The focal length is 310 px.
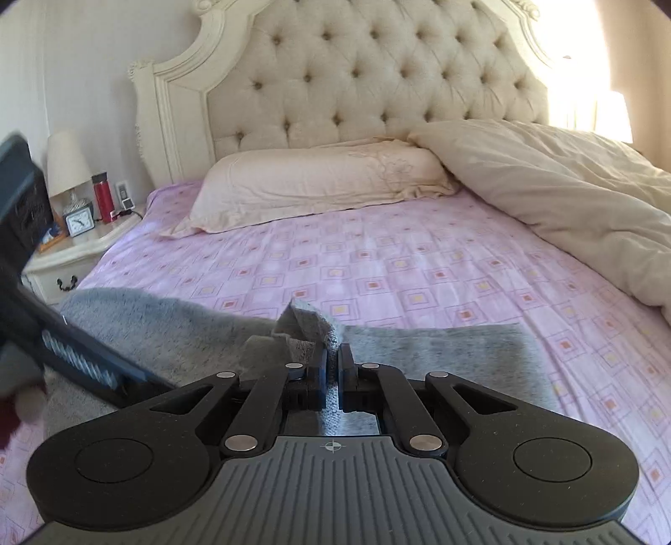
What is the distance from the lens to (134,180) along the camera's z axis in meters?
0.95

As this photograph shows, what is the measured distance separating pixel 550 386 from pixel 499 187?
16.27 inches

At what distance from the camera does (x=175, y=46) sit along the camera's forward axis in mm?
714

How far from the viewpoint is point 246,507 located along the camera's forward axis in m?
0.04

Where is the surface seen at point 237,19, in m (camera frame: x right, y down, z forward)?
(-0.284, -0.795, 0.677)

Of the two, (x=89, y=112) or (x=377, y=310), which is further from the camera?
(x=89, y=112)

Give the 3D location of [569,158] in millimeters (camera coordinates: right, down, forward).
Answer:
(545, -274, 518)

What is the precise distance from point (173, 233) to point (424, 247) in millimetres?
488

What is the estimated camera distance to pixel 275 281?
1.223 feet

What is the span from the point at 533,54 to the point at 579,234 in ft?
3.16

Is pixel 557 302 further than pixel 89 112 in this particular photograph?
No

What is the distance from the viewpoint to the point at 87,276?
18.94 inches

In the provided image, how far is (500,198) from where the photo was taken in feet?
1.60

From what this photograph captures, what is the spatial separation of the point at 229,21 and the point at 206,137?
15.81 inches

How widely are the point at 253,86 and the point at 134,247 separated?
587 mm

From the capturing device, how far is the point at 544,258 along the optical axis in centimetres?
35.2

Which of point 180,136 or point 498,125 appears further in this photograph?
point 180,136

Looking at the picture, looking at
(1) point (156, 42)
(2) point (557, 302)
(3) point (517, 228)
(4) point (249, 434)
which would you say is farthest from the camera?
(1) point (156, 42)

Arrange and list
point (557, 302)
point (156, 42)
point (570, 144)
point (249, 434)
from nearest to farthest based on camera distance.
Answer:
point (249, 434)
point (557, 302)
point (570, 144)
point (156, 42)

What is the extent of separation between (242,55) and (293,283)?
31.82 inches

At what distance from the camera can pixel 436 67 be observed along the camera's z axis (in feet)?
2.57

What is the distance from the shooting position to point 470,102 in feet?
2.73

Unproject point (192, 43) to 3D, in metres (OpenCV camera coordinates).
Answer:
(-0.447, -0.758, 0.718)
